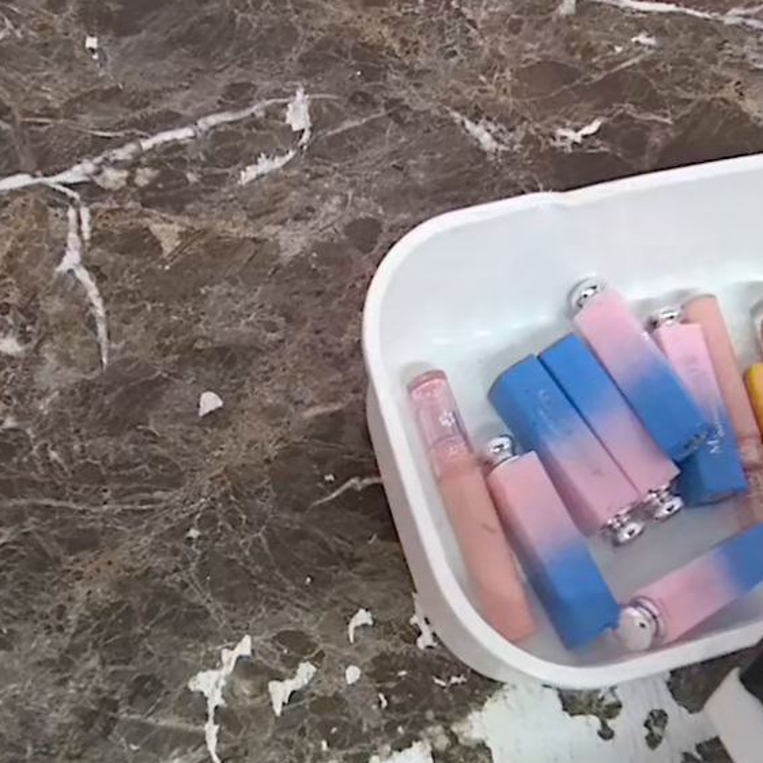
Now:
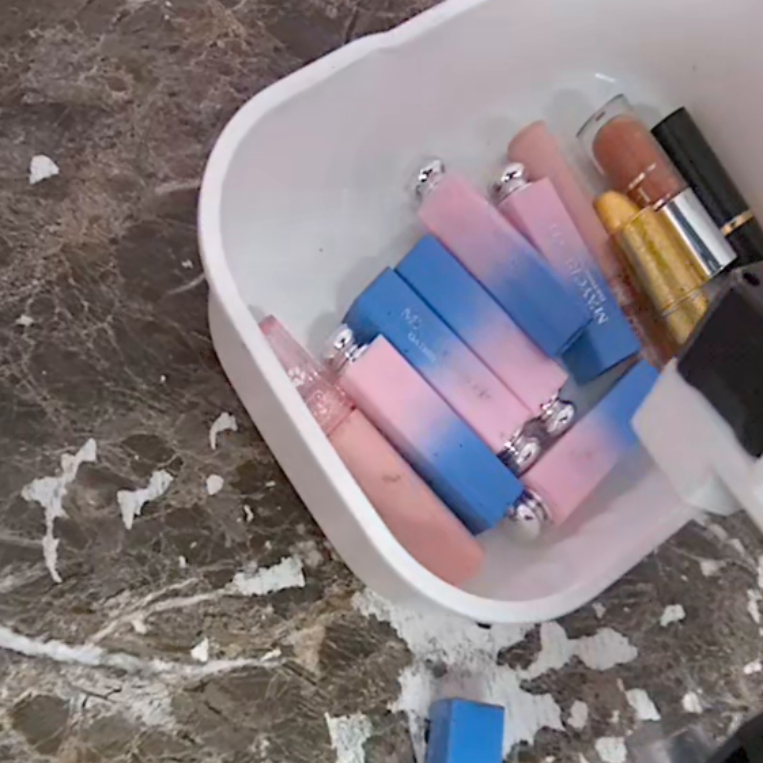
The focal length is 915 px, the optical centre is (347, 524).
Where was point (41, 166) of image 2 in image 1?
[208, 401]
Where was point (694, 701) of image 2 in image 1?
out of view
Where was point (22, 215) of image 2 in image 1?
[192, 443]
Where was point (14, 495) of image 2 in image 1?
[182, 686]
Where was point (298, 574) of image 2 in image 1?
[427, 757]
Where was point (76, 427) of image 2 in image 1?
[235, 625]
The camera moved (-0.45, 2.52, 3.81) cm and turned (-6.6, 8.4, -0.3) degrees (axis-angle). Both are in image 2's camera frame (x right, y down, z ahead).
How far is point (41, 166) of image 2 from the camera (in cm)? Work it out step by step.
Match in image 1: (208, 401)
Lens distortion: small, but non-square pixels can throw off triangulation
Depth ≈ 30.8 cm
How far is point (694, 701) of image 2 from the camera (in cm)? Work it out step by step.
Match in image 1: out of view, so can't triangulate
Depth ≈ 33.6 cm
